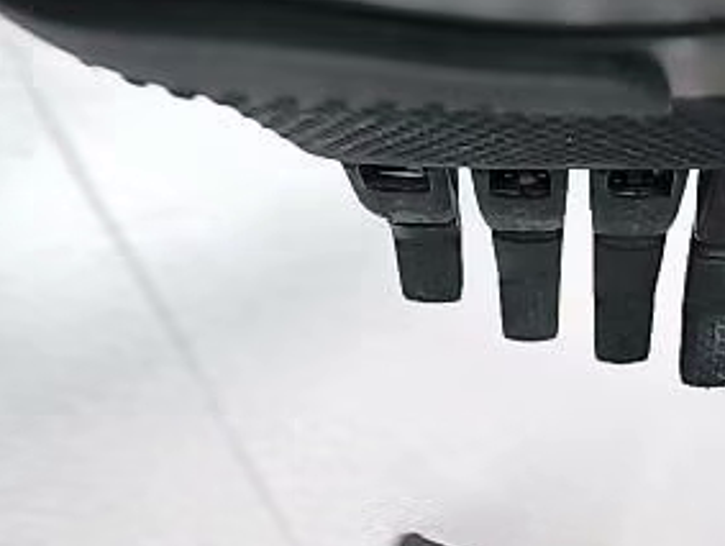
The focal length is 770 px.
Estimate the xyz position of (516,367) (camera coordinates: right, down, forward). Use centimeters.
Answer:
(15.1, 9.1, 76.2)

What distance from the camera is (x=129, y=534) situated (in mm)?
601

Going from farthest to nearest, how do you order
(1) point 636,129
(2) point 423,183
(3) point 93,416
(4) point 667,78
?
1. (3) point 93,416
2. (2) point 423,183
3. (1) point 636,129
4. (4) point 667,78

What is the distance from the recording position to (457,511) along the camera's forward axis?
0.72m

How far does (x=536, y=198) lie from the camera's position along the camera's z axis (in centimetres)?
13.0

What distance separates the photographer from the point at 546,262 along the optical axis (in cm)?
15.2

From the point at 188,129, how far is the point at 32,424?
235 mm

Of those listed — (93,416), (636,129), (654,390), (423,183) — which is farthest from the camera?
(654,390)

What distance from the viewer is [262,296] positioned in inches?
26.00

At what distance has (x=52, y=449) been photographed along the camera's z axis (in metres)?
0.59

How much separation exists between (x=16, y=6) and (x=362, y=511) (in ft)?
2.14

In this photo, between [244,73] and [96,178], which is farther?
[96,178]

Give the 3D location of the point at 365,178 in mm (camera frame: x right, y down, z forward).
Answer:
(1, -15, 129)

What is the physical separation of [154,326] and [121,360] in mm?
33

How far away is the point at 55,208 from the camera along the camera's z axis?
60.4cm

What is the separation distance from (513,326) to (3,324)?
1.614 feet

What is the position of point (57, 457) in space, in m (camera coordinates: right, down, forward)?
(-0.202, 0.129, 0.589)

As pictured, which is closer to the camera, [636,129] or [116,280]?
[636,129]

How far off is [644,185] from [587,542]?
76.9cm

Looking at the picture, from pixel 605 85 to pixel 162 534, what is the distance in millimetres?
609

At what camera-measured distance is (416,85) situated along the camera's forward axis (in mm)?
68

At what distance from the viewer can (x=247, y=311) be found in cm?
65.4

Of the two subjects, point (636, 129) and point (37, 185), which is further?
point (37, 185)
